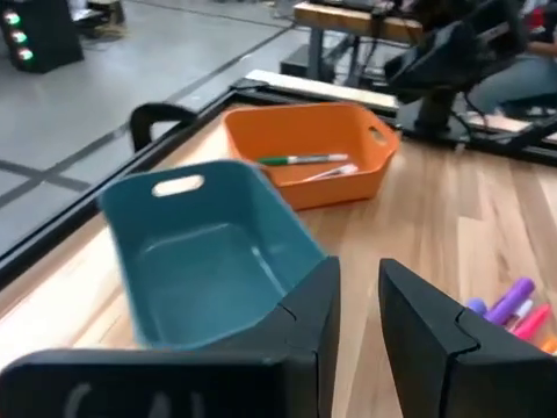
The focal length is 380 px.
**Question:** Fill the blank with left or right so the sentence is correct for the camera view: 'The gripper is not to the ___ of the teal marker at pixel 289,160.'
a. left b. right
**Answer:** a. left

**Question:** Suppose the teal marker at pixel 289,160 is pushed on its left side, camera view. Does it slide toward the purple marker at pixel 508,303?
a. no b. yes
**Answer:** b. yes

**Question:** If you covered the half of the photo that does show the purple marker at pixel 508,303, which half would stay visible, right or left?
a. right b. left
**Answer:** b. left

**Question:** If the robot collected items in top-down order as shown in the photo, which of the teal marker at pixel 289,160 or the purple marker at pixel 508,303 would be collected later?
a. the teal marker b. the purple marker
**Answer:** b. the purple marker

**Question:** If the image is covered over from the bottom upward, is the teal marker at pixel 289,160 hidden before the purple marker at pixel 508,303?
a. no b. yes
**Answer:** a. no

